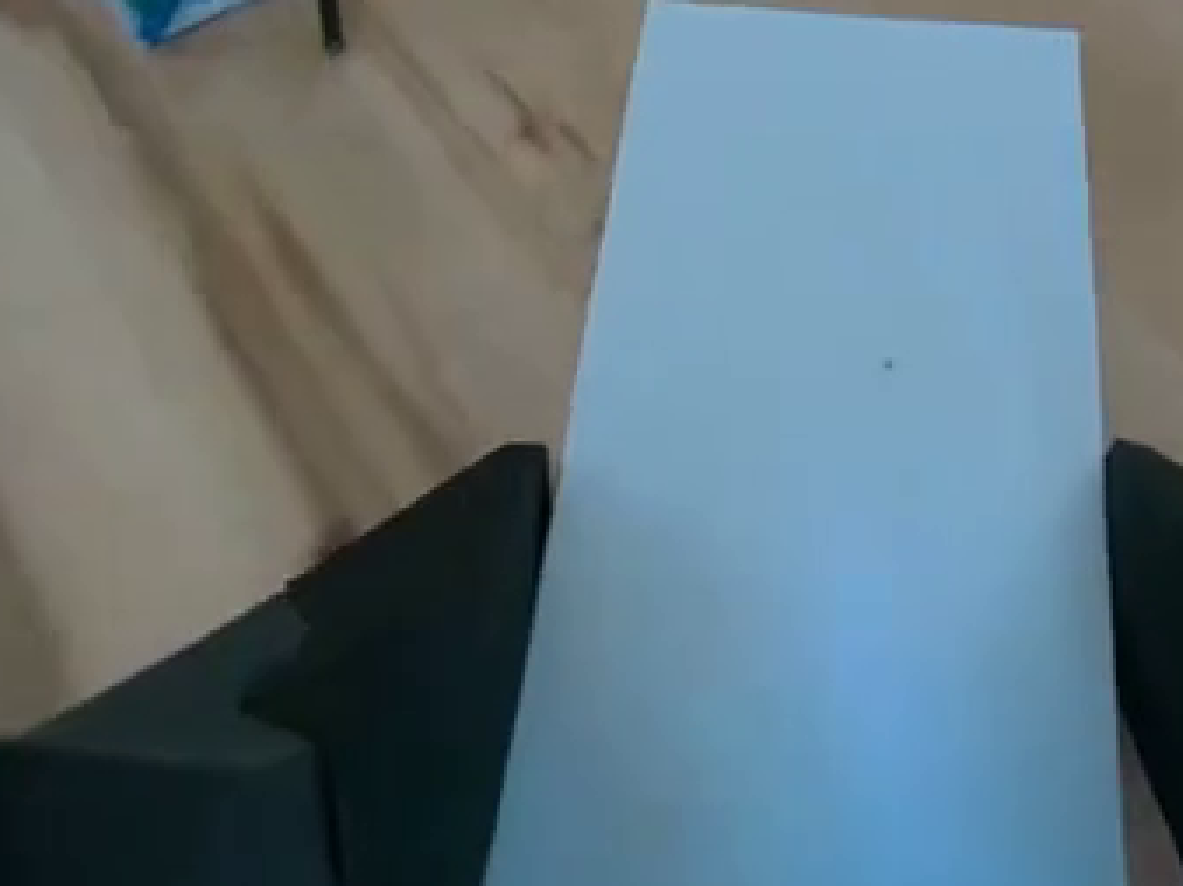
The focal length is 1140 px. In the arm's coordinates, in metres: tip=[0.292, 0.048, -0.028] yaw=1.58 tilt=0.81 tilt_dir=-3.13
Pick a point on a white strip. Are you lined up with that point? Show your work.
White strip: at (813, 765)
Where the gripper would land, going straight down: (825, 505)
Error right in the picture ≈ -0.003 m
Error up in the picture ≈ -0.025 m
Picture right, in the arm's axes = (cos(yaw), sin(yaw)) = (cos(1.58), sin(1.58)) = (-0.009, 1.000)
Picture up, in the arm's axes = (-sin(yaw), cos(yaw)) = (-1.000, -0.009)
Move = error right × picture right + error up × picture up = -0.003 × (-0.009, 1.000) + (-0.025) × (-1.000, -0.009) = (0.025, -0.003) m
Target = tip + move = (0.292, 0.048) + (0.025, -0.003) = (0.317, 0.045) m
Distance to move = √(0.025² + (-0.003)²) = 0.025 m
Lined up (within 0.02 m)? 0.025 ≥ 0.02, so no
